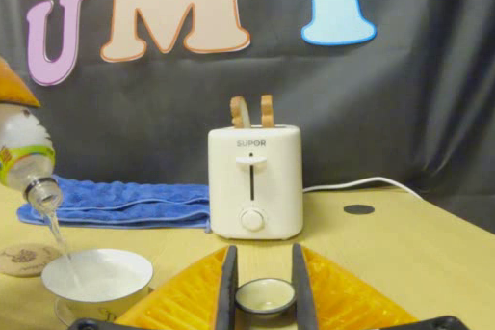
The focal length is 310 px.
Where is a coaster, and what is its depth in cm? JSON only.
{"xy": [22, 258], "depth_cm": 26.9}
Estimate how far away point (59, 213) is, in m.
0.435
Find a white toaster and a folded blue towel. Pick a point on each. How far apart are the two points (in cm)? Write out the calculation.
White toaster: at (255, 179), depth ~ 42.0 cm
Folded blue towel: at (117, 205), depth ~ 49.9 cm
Offset across the image ~ 26.9 cm
Depth offset = 49.9 - 42.0 = 7.9 cm
Distance = sqrt(offset across the image**2 + depth offset**2) = sqrt(26.9**2 + 7.9**2) = 28.0 cm
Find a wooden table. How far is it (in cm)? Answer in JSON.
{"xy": [469, 290], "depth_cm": 22.7}
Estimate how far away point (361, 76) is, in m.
0.709
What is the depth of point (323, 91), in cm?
72.8
